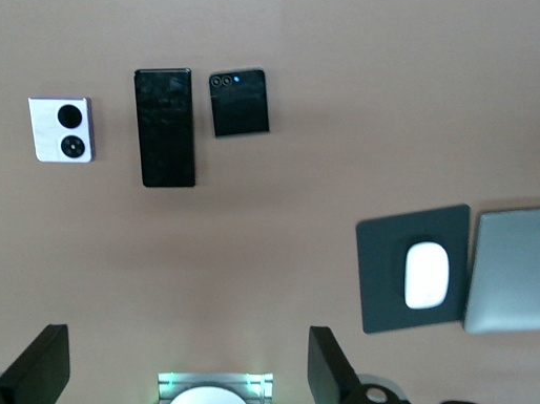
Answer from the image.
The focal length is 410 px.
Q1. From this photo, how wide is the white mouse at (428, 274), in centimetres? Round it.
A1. Approximately 6 cm.

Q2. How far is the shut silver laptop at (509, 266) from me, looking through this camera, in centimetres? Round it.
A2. Approximately 60 cm.

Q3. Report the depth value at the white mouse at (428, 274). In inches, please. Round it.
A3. Approximately 23 in.

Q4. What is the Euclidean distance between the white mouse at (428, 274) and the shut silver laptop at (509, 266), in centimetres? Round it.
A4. Approximately 12 cm.

